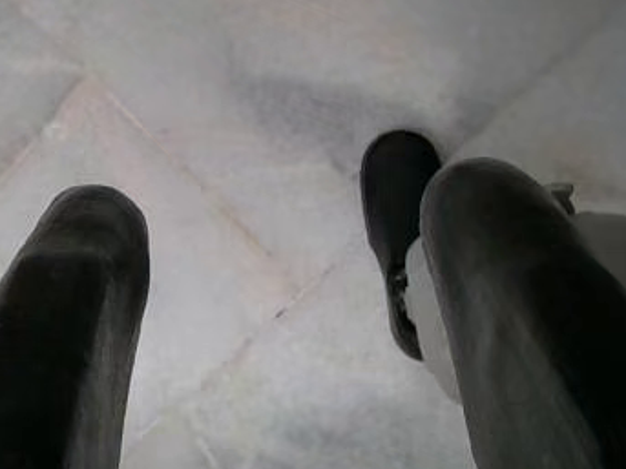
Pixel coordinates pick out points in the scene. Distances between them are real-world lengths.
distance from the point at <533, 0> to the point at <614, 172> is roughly 6 inches
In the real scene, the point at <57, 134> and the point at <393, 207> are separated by 12 inches, point to point.
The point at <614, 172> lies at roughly 25 inches from the camera.
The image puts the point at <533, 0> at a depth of 24 inches.
